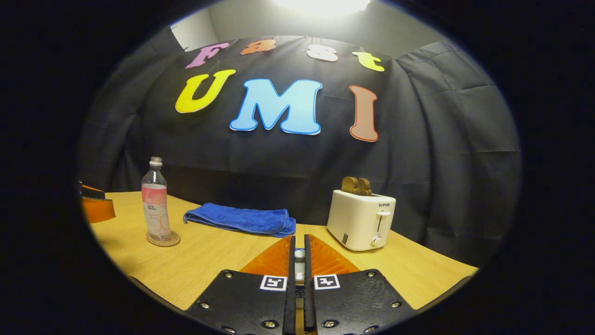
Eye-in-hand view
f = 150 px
Which is further into the scene, the point at (293, 143) or the point at (207, 255)?
Probably the point at (293, 143).

Which is further into the scene, the point at (203, 260) or the point at (212, 182)?
Probably the point at (212, 182).

How long would a straight line from the point at (293, 143) to the point at (295, 94) be, in m?
About 0.244 m, straight-line.

Let me know the depth of the point at (295, 94). Give it in m.
0.538 m from the camera.

What's the camera depth reading for the point at (397, 146), in m?
Roughly 0.564 m.

In this picture, how far from the camera is the point at (363, 122), in m?
Maybe 0.561 m.

Not the pixel distance, the real one: how far is the point at (397, 146) from the point at (363, 122), in m?
They're about 0.204 m apart.

